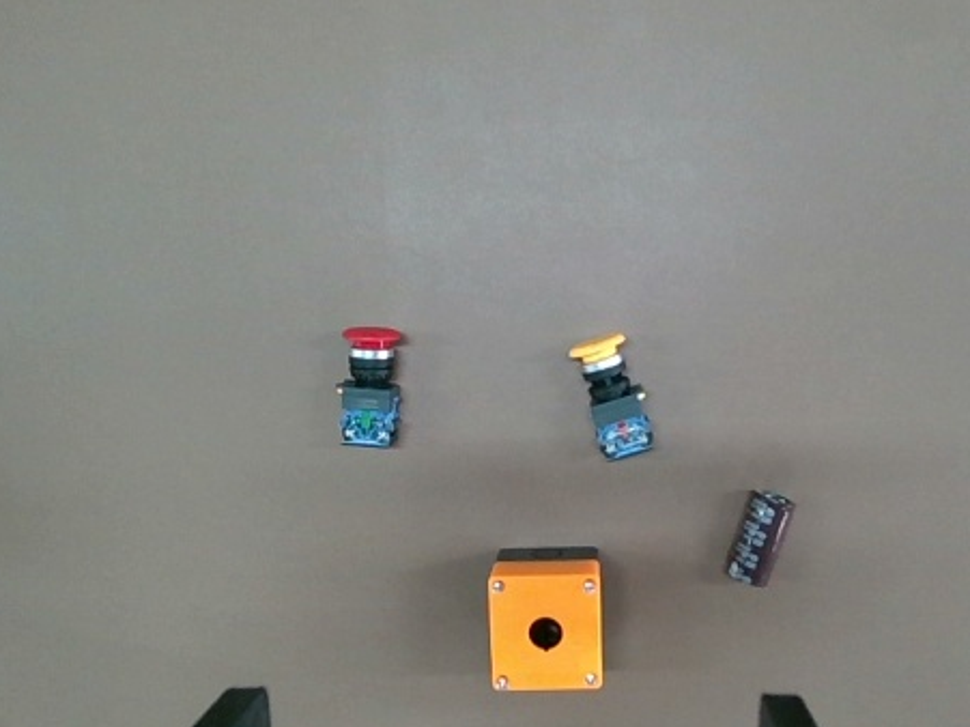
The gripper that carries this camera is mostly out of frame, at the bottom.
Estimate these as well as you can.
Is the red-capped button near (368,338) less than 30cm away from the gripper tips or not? No.
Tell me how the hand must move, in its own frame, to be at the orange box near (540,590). Left 0.9cm, down 9.7cm, forward 36.1cm.
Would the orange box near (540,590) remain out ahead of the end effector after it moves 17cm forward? Yes.
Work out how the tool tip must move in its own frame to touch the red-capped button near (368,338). Left 12.2cm, up 6.3cm, forward 39.4cm.
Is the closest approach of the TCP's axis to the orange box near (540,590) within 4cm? No.
